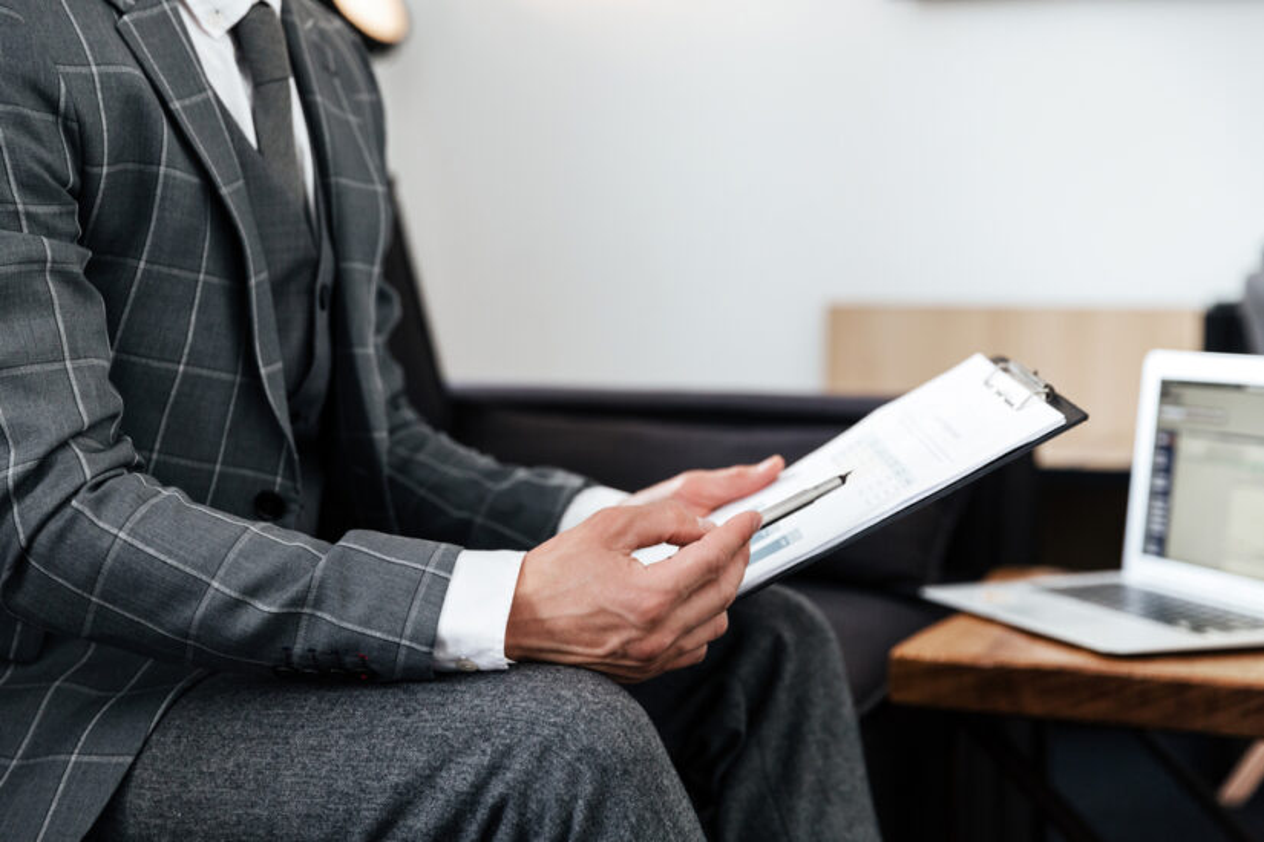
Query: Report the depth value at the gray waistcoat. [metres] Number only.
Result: 1.30
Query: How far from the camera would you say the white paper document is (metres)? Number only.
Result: 1.23
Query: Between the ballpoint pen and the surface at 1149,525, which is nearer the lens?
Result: ballpoint pen
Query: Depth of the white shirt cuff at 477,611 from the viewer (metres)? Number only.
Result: 1.10
